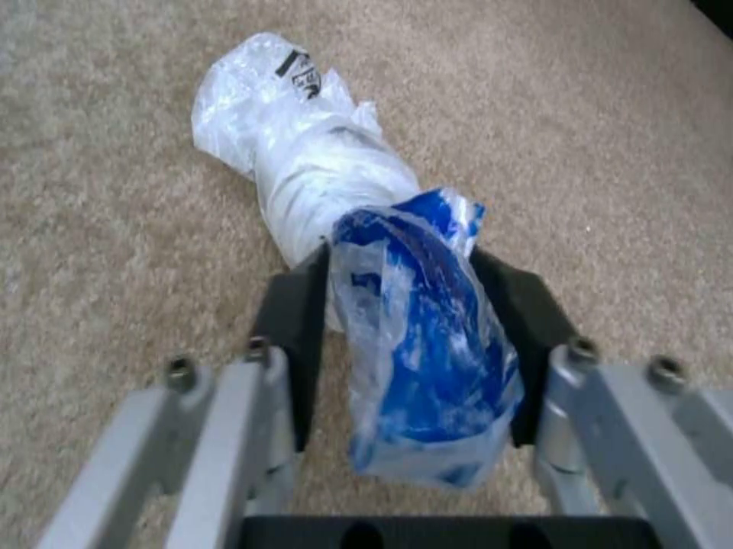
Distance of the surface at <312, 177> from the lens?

I'd say 153mm.

